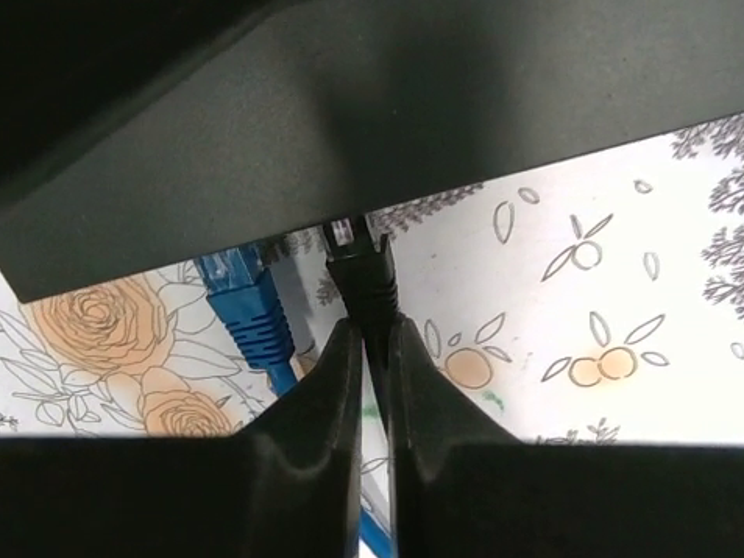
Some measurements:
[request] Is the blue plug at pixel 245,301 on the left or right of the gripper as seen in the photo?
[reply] Going by the photo, left.
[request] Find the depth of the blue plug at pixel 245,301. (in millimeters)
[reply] About 136 mm from the camera.
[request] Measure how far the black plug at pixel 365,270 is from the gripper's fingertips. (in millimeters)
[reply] Estimated at 20 mm.
